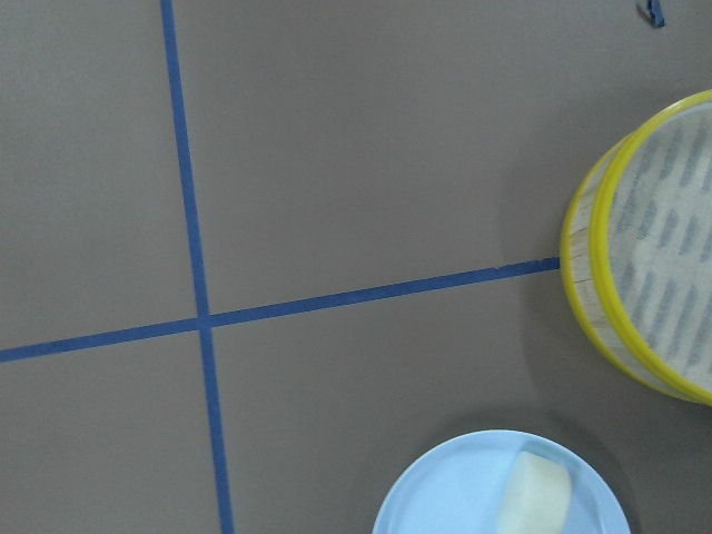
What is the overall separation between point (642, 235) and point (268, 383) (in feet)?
0.992

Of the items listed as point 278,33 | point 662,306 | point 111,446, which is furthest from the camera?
point 278,33

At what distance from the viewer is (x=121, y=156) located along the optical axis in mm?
431

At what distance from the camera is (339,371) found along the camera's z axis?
0.405 meters

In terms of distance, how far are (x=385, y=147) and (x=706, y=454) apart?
339 millimetres

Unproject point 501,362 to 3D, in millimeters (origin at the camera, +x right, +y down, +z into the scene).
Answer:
(112, 72, 399)

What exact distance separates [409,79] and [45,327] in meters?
0.361

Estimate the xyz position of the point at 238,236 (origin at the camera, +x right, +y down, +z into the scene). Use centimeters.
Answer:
(-9.5, -2.7, 42.0)

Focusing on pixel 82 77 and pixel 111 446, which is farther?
pixel 82 77

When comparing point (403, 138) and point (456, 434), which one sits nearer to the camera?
point (456, 434)

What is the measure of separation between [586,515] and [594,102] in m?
0.318

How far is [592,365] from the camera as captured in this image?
395 millimetres

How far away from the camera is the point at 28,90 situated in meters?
0.441

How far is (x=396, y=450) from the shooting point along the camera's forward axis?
396mm

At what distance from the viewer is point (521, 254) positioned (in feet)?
1.334

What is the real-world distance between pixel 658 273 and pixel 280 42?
1.140ft

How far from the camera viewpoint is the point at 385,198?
1.368ft

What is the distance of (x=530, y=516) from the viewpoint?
0.377 meters

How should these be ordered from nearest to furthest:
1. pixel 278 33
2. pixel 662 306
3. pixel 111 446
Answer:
pixel 662 306, pixel 111 446, pixel 278 33

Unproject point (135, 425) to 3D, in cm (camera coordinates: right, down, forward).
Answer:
(-17.5, 12.4, 40.8)

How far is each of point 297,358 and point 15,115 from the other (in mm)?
320

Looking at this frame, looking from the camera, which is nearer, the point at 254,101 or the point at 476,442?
the point at 476,442

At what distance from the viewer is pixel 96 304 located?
420 millimetres
